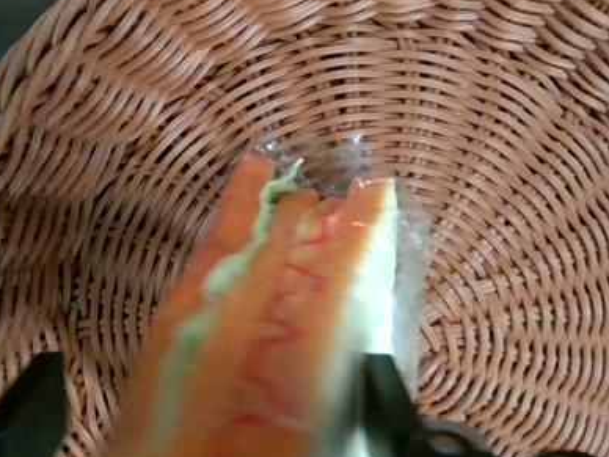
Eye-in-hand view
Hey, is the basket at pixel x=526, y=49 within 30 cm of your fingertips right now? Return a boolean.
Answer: true
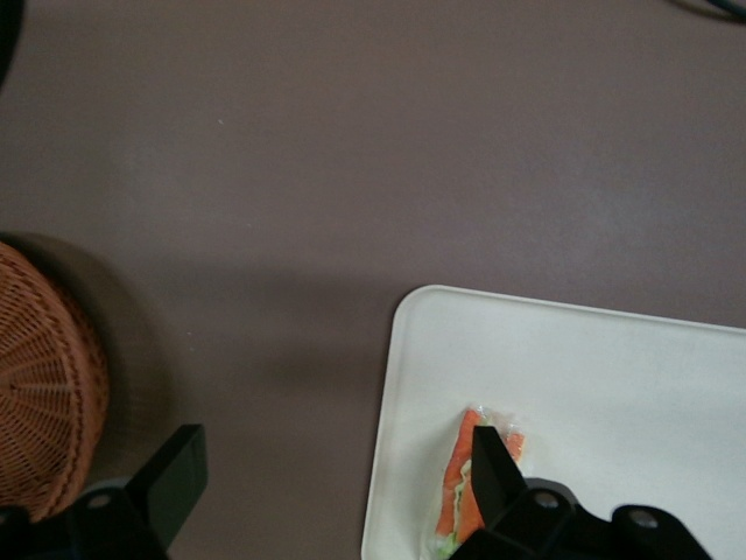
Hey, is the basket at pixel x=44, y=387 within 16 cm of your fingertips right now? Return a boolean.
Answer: false
